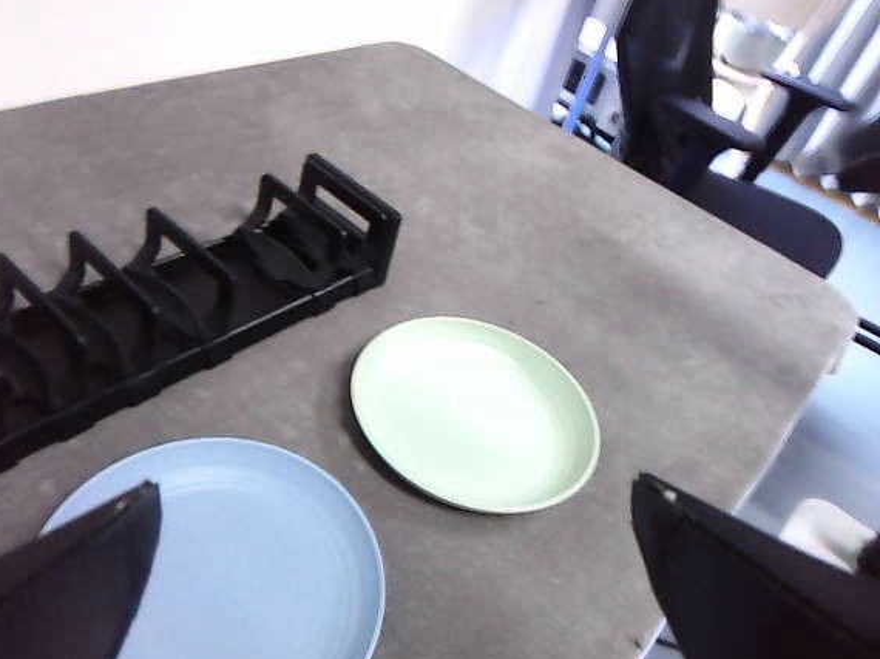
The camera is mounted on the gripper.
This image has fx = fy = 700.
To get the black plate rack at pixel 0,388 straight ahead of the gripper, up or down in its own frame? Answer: down
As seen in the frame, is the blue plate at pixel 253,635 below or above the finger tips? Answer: Below
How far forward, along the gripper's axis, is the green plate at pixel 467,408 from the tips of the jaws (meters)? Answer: 0.412
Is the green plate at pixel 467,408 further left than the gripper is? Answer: Nope
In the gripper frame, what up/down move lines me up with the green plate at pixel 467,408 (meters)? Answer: 0.168 down
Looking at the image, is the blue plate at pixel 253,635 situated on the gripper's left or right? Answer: left
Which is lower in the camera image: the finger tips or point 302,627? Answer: Point 302,627
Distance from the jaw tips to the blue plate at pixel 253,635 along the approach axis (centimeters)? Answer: 20.9
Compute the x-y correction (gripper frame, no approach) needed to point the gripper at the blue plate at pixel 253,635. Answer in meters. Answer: 0.083 left / 0.219 down
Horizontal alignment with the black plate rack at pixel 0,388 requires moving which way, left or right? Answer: left
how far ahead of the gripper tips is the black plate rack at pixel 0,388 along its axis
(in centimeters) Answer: 27.3
